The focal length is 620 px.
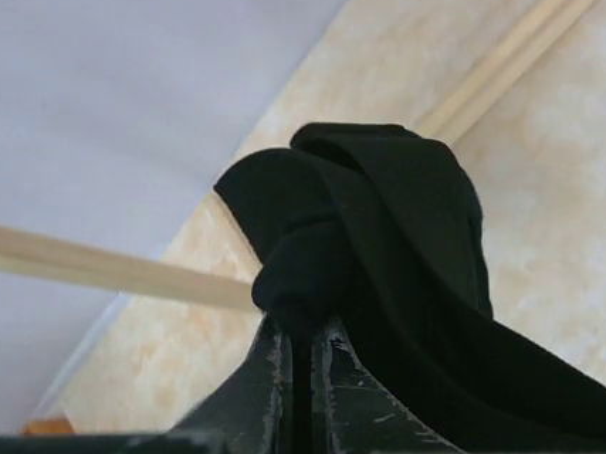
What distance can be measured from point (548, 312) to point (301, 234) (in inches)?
12.97

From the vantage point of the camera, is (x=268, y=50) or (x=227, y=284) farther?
(x=268, y=50)

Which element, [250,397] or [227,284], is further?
[227,284]

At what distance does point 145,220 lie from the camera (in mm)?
609

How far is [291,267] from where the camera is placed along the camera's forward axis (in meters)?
0.130

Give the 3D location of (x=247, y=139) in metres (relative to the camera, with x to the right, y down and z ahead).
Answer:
(-0.054, -0.085, 0.604)

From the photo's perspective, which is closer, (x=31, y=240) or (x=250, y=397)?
(x=250, y=397)

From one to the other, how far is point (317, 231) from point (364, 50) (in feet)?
1.464

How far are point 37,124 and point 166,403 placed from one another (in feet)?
0.930

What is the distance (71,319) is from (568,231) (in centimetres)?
48.6

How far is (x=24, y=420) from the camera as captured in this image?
69.0 centimetres

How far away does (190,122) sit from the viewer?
566 millimetres

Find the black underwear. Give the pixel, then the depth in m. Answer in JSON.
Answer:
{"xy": [376, 237], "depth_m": 0.130}

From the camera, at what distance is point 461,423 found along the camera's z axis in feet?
0.394

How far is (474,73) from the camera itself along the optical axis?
1.513 feet

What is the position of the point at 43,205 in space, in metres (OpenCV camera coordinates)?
(-0.225, -0.019, 0.532)

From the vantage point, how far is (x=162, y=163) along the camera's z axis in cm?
57.7

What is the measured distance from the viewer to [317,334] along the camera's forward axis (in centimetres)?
12.8
